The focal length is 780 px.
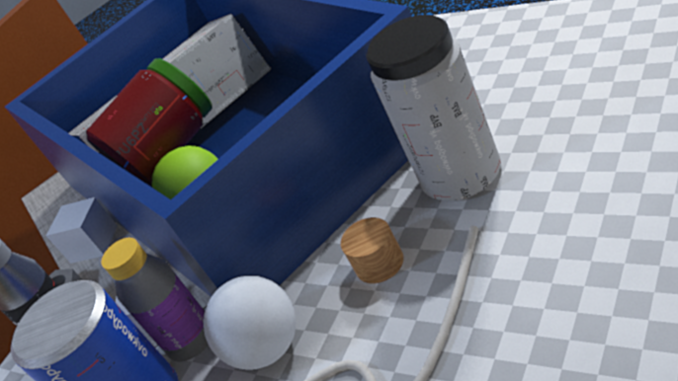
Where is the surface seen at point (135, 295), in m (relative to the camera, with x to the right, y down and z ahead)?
(-0.148, 0.077, 0.566)

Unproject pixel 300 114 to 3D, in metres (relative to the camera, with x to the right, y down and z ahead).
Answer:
(-0.029, -0.059, 0.594)

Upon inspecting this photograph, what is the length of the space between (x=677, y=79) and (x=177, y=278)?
1.387ft

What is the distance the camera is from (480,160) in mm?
599

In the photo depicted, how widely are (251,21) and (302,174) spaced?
289mm

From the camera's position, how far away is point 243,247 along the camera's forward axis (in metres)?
0.60

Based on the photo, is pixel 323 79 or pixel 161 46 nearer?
pixel 323 79

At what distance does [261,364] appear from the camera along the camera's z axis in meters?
0.55

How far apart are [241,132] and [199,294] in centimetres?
22.0

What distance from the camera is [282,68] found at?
866mm

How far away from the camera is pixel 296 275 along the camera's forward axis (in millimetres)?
634

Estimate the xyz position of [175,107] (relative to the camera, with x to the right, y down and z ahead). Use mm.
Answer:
(-151, -77, 714)

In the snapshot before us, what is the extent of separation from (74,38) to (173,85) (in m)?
0.51

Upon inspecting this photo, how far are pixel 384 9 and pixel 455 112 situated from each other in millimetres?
128

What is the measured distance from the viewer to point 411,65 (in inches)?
21.18

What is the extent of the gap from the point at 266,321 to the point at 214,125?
367mm

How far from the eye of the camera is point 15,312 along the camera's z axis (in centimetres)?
63.4

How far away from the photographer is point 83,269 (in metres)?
0.76

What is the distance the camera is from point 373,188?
665 mm
